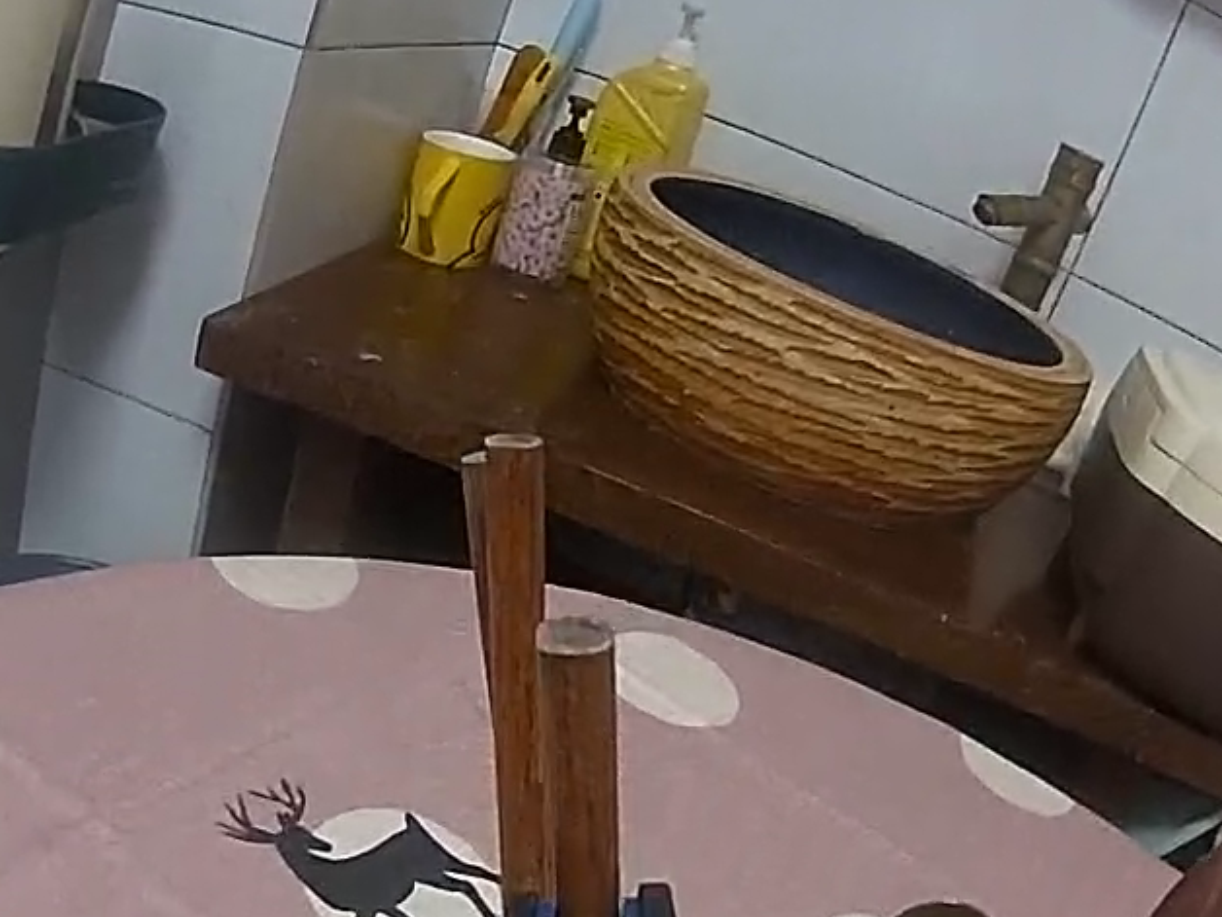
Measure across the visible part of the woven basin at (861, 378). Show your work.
Actual size ~ 33.9 cm
Edge pixels: (595, 255), (1042, 461)
Size in pixels = sqrt((1042 - 595)**2 + (461 - 255)**2) = 492 px
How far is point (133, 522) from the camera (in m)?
0.931
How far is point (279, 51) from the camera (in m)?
0.730
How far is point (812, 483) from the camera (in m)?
0.774
